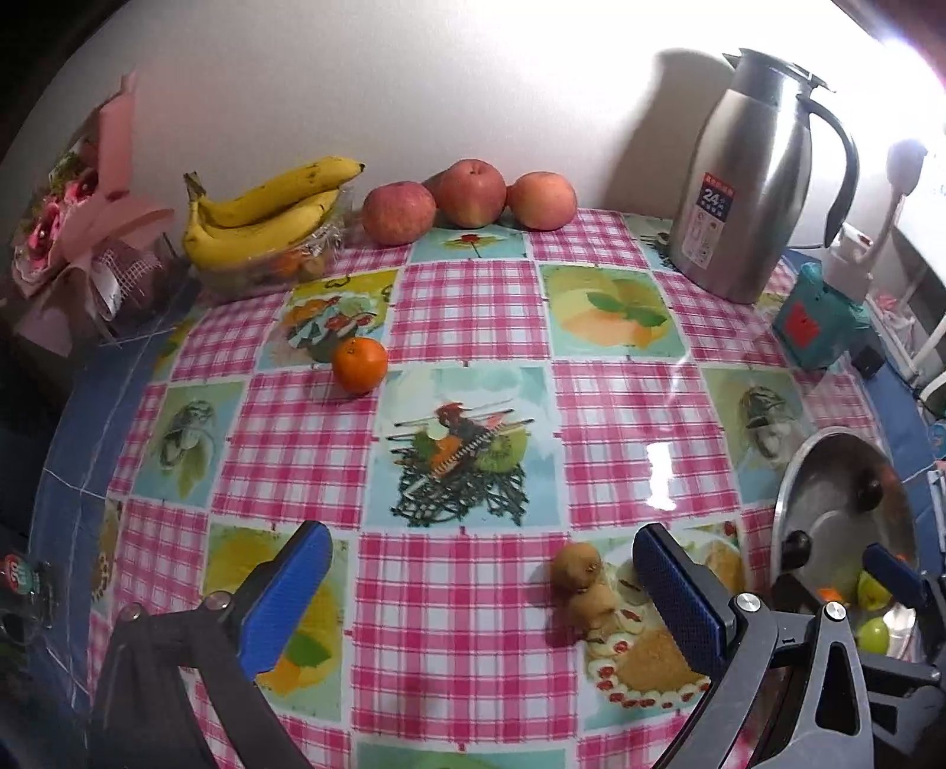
(1) teleop here, will the tangerine at (359, 361) fit between the pads at 8.9 cm open?
[A] No [B] Yes
Solution: [B]
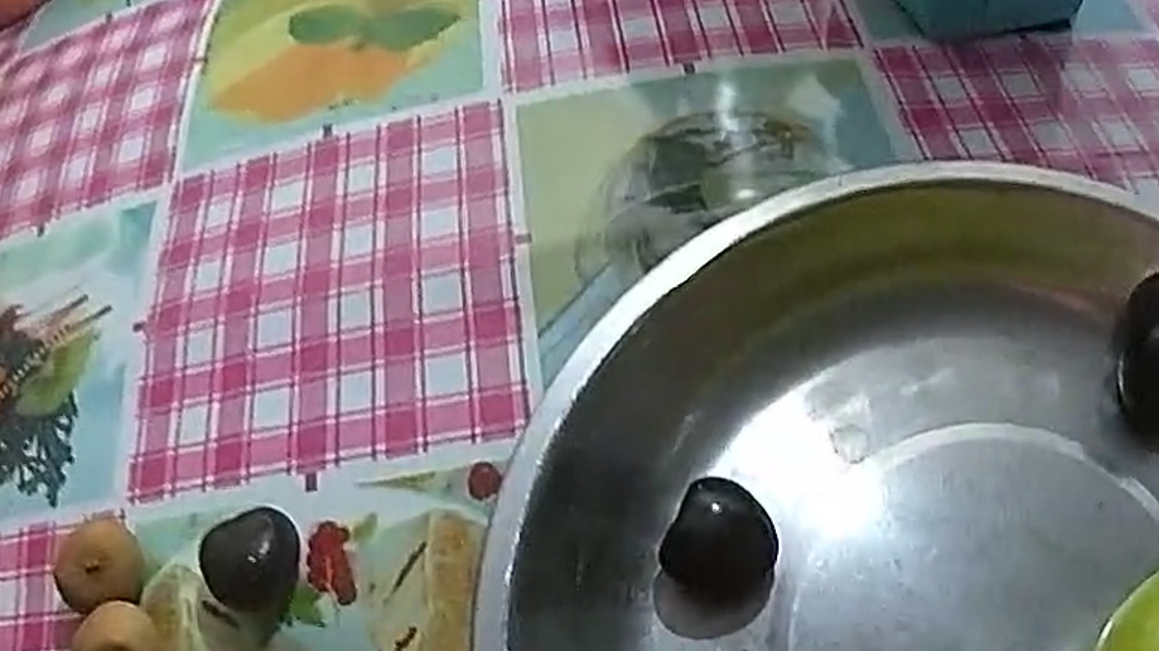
(2) teleop here, will the dark fruit at (724, 541) fit between the pads at 5.3 cm open?
[A] Yes [B] No
Solution: [A]
